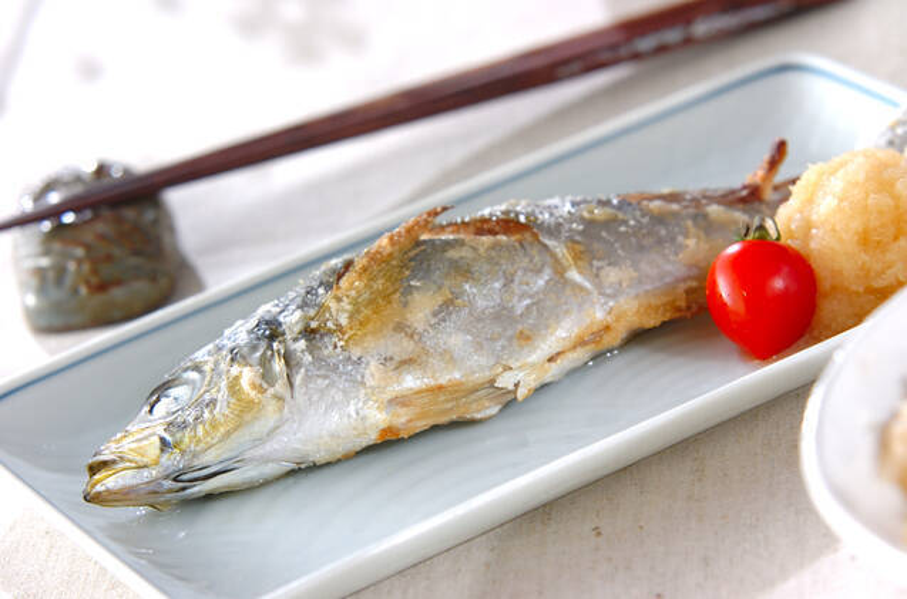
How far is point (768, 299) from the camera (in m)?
0.797
